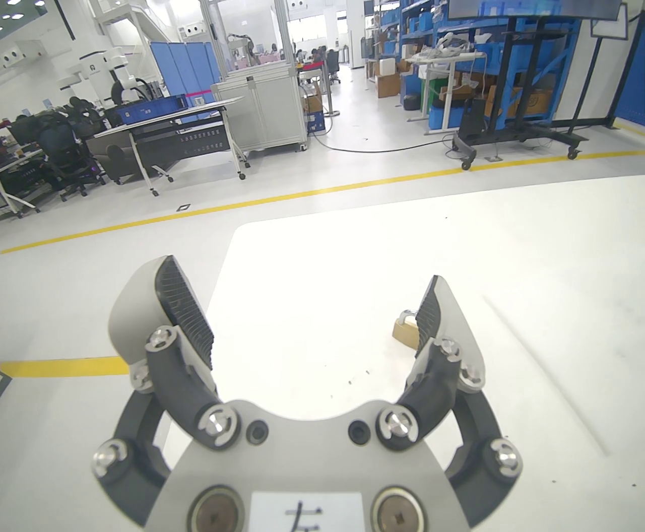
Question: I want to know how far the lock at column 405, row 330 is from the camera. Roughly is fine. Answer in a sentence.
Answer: That's 27 cm.

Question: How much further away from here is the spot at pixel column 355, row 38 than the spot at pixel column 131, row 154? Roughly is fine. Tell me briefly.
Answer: Around 311 cm deeper.

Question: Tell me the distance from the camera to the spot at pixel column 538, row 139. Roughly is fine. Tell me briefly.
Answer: 229 cm, roughly.

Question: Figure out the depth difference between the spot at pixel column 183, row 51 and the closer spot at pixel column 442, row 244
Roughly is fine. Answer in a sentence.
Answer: It's 532 cm deeper.

